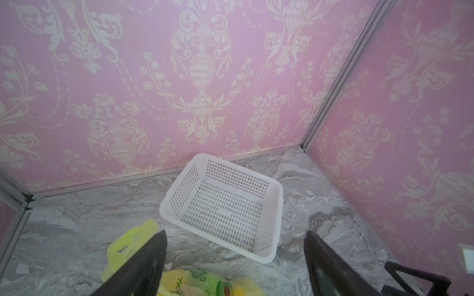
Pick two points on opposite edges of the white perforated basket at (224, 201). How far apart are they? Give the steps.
Physical size: about 35.6 cm
Edge pixels: (175, 180), (280, 226)
Size in the image = sqrt((280 - 175)^2 + (226 - 180)^2) = 115 px
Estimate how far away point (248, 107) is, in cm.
66.3
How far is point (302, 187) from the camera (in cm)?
74.4
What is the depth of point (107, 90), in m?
0.46
